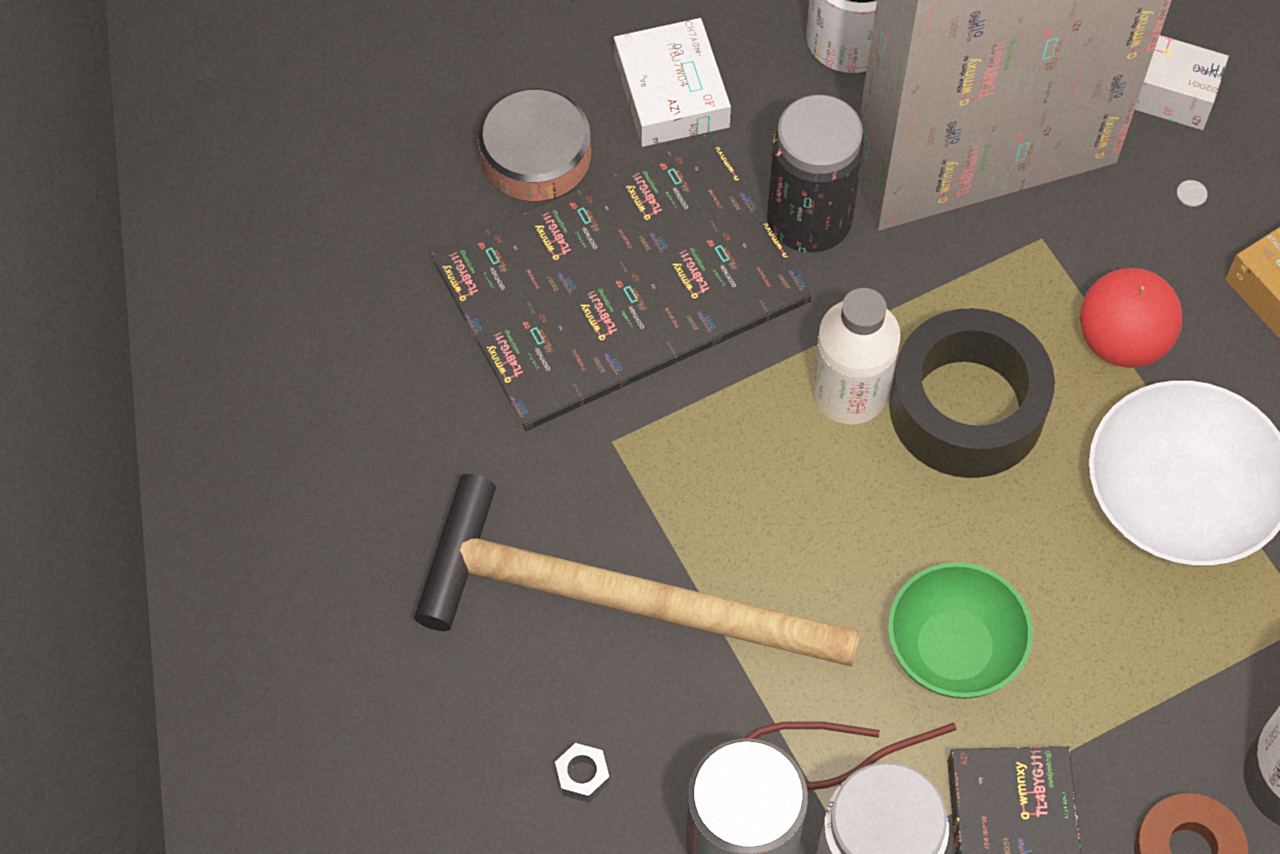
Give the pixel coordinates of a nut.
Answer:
[582,757]

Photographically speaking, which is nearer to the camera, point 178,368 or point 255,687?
point 255,687

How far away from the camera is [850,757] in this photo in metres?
1.513

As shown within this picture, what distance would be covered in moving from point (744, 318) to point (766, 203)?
0.356 ft

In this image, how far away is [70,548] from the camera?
4.310 ft

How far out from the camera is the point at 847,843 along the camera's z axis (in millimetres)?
1354

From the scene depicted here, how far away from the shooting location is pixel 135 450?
63.41 inches

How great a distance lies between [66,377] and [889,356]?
553mm

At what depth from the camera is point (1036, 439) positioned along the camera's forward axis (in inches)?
63.18

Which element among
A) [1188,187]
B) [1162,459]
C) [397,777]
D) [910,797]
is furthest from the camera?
[1188,187]

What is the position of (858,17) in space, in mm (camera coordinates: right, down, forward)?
(165, -309, 1693)

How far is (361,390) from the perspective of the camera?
5.380ft

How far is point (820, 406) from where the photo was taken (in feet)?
5.332

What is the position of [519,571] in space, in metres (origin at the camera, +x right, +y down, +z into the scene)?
(-0.083, 0.100, 1.549)

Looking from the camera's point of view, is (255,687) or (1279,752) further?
(255,687)

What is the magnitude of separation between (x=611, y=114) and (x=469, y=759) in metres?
0.531

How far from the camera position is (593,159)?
1.729 metres

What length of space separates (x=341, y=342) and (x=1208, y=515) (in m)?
0.639
